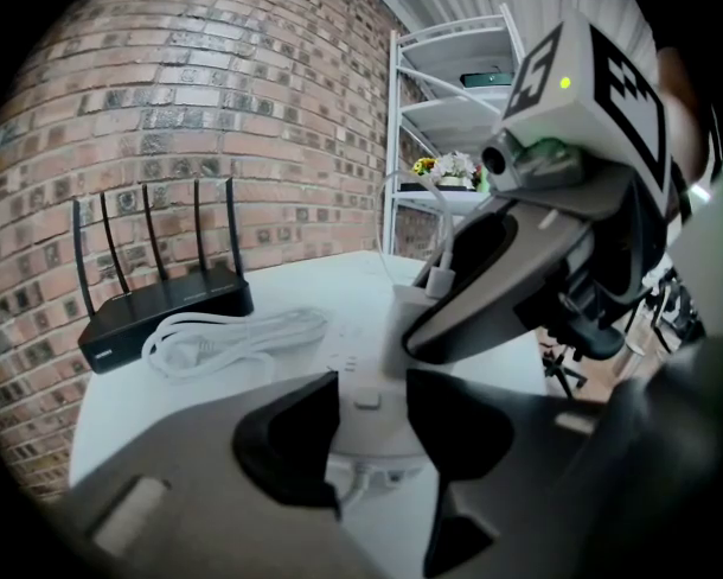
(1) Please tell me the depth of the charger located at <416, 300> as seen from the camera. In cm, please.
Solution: 9.6
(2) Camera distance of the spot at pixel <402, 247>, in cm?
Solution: 101.7
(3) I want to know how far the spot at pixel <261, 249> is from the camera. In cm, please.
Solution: 44.3
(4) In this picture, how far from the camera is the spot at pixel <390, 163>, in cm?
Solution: 66.6
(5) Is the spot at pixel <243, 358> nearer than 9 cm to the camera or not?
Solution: no
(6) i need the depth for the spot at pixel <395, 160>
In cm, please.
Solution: 66.9
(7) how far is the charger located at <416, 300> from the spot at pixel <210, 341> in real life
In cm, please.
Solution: 19.1
